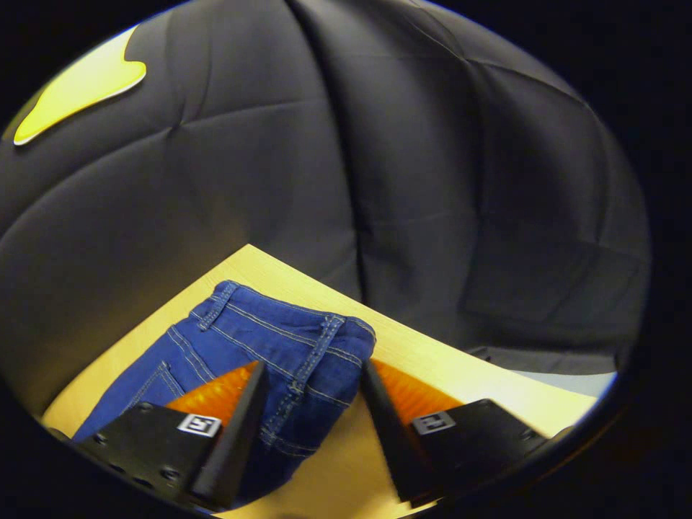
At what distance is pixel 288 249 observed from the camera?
37.5cm

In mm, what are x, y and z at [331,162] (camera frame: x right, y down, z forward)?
(-19, -196, 379)

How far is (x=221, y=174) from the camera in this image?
0.22m

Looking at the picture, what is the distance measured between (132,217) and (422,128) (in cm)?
50.8

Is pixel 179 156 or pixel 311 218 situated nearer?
pixel 179 156

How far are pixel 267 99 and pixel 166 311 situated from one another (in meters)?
0.34

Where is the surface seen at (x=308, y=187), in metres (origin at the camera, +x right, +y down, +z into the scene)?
(-0.057, -0.135, 0.356)

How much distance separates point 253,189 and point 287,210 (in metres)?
0.08

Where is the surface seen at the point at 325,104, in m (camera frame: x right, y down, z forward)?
(-0.020, -0.295, 0.306)

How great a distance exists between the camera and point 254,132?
234 millimetres

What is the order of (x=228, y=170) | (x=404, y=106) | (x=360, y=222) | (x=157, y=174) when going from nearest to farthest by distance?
(x=157, y=174) < (x=228, y=170) < (x=404, y=106) < (x=360, y=222)

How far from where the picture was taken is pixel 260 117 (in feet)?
0.75

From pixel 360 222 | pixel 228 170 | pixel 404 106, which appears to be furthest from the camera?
pixel 360 222

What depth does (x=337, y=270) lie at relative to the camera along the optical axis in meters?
0.53

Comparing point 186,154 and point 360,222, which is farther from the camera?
point 360,222

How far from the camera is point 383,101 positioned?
350 millimetres

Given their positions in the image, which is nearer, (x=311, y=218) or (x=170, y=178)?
(x=170, y=178)

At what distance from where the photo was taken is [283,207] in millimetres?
329

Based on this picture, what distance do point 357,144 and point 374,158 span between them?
0.05 meters

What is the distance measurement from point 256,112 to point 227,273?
242mm

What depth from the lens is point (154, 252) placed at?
186 mm

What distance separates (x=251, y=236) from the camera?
30.0 centimetres

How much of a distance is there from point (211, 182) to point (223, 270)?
0.420 feet
